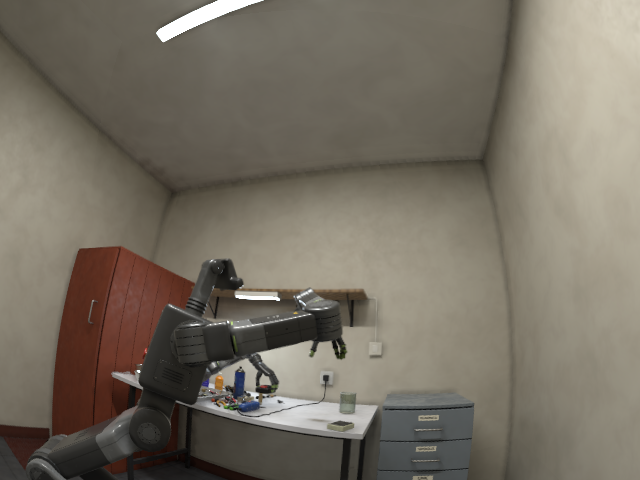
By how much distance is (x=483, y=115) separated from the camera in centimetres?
163.0

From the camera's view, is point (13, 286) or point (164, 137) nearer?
point (13, 286)

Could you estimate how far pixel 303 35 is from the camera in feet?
4.185

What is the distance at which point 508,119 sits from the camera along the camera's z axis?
54.24 inches

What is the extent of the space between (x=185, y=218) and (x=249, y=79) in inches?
61.85

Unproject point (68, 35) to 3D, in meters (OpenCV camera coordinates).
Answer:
(-1.580, -1.285, 1.024)

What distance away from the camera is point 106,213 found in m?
2.020

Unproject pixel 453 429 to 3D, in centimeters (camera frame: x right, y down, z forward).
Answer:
(58.2, 82.7, 100.2)

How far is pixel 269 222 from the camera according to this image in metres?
2.323

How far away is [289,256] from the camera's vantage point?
84.69 inches

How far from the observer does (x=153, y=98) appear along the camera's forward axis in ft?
5.418

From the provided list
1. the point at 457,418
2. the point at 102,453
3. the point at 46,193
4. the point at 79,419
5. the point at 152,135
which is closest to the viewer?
the point at 102,453

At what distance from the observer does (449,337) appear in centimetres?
162.6

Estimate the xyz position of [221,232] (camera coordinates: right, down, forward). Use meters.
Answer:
(-0.845, -0.064, 2.422)

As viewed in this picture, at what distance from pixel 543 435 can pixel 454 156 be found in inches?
77.48

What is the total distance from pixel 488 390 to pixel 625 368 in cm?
110.0

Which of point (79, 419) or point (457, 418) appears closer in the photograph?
point (457, 418)

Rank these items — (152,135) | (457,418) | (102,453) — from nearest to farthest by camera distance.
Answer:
(102,453) < (457,418) < (152,135)

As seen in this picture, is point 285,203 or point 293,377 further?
point 285,203

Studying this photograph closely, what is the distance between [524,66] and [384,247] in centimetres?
143.6

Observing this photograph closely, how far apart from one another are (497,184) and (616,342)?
4.720 ft

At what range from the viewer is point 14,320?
112.5 centimetres

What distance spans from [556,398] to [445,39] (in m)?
1.812
